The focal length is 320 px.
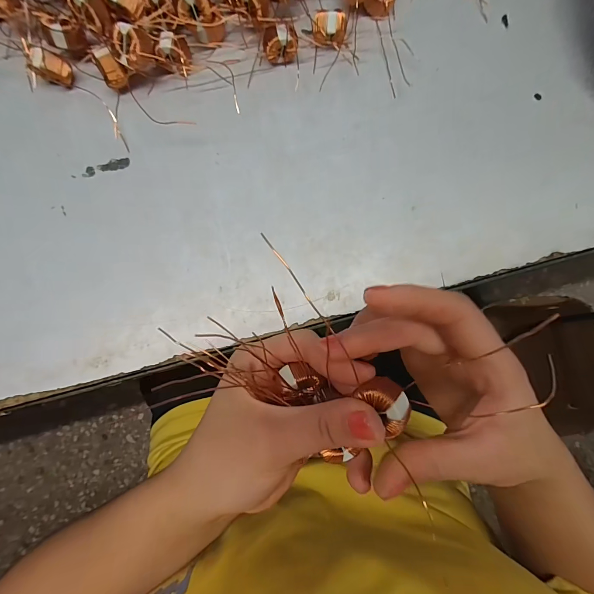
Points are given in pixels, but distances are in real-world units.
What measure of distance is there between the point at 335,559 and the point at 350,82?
12.85 inches

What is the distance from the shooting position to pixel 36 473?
85.1cm

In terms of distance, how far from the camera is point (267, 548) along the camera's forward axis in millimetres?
187

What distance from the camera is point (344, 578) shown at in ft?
0.574

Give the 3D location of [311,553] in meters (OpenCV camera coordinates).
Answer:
(0.008, 0.150, 0.187)

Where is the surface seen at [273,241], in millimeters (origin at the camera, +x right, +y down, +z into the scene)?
(-17, -40, 233)

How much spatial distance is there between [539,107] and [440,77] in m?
0.083

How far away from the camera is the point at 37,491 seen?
0.846m

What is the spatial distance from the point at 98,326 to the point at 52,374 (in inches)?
1.63

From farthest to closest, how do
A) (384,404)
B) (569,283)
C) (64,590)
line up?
1. (569,283)
2. (64,590)
3. (384,404)

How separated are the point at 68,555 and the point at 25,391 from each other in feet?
0.345

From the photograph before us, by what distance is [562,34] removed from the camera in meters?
0.260

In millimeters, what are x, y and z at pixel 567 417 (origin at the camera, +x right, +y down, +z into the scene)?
(630, 281, 742)

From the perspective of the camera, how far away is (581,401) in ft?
2.320

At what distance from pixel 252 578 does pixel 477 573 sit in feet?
0.415

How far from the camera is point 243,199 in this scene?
237 mm

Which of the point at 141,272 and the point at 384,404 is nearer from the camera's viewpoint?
the point at 384,404

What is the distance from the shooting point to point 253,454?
143mm

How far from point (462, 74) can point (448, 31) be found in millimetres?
37

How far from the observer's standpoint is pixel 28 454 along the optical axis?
85.2 centimetres

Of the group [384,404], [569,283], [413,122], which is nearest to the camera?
[384,404]

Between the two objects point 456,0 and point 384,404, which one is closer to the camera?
point 384,404
